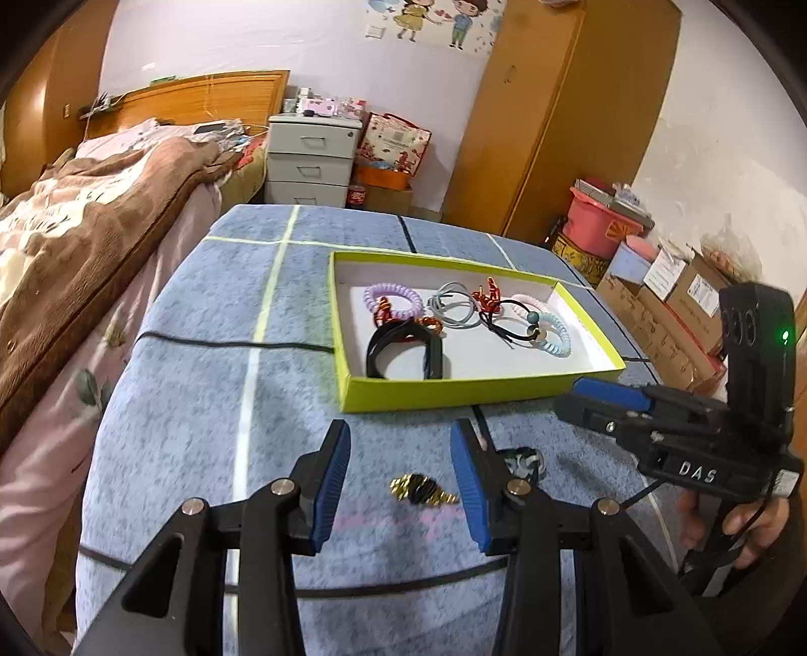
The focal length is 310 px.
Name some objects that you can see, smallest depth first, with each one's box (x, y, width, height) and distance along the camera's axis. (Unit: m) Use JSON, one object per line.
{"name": "black fitness band", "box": [366, 319, 77, 60], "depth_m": 0.226}
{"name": "yellow-green shallow box", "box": [329, 251, 296, 161], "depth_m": 0.245}
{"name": "purple coiled hair tie", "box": [364, 283, 60, 37], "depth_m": 0.272}
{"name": "pink plastic bucket", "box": [563, 187, 80, 73], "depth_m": 0.923}
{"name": "gray drawer cabinet", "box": [264, 114, 98, 93], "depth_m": 1.110}
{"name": "cardboard box", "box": [363, 185, 50, 30], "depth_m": 1.522}

